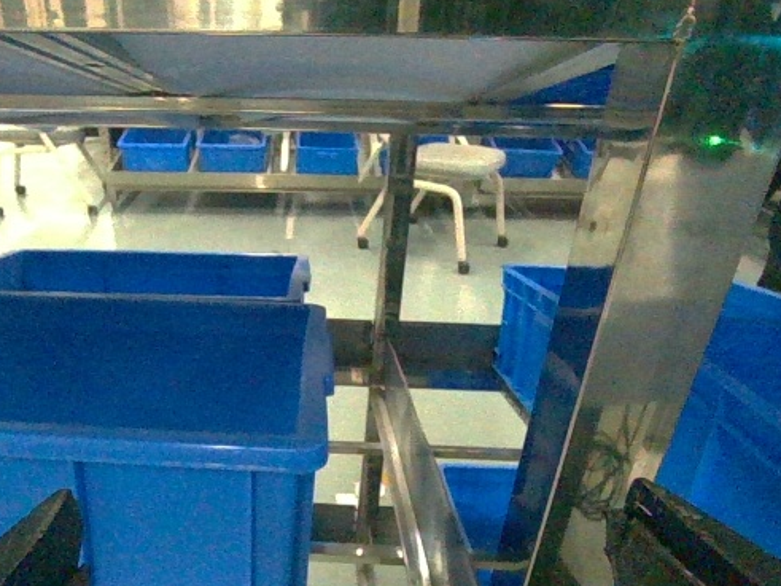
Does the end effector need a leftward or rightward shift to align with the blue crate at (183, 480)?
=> The answer is left.
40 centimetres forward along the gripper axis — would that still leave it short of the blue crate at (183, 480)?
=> no
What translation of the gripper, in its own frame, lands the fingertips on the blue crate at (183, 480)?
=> Go 6.9 centimetres left, 16.4 centimetres down and 20.1 centimetres forward.
